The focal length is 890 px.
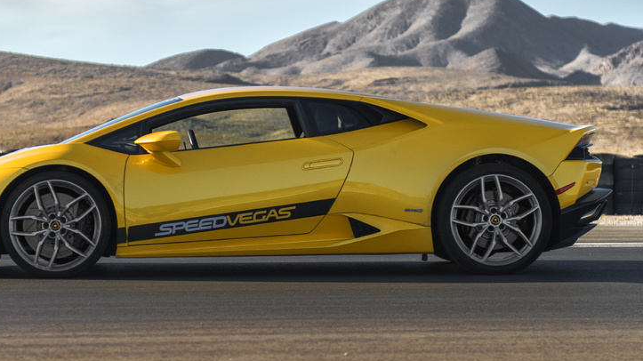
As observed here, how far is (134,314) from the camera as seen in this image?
5031mm

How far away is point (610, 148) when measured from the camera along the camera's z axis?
44.6 m

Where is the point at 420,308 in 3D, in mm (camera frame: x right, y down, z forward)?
(571, 744, 5366)

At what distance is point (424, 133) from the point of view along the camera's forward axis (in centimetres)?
661

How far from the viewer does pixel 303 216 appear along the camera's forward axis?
6.26m

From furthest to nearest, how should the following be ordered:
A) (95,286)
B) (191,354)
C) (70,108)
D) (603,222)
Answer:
(70,108) > (603,222) > (95,286) > (191,354)

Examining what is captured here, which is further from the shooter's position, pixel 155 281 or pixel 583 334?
pixel 155 281

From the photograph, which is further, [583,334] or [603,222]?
[603,222]

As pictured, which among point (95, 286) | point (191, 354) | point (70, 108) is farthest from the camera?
point (70, 108)

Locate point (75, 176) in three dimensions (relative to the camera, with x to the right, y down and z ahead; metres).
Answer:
(-1.72, -0.02, 6.13)

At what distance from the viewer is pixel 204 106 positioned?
6.45 metres

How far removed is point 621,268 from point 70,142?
439 centimetres

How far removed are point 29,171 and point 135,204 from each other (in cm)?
79

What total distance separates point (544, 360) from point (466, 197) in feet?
7.99

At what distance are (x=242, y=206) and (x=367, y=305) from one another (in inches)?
48.9

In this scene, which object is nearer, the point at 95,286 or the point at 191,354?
the point at 191,354

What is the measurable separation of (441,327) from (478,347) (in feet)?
1.42

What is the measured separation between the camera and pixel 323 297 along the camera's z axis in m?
5.70

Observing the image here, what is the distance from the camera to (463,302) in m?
5.56

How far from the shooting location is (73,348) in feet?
13.8

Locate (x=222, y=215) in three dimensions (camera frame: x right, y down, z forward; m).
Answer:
(-0.68, 0.24, 6.16)

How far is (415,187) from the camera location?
642cm

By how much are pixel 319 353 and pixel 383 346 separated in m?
0.35
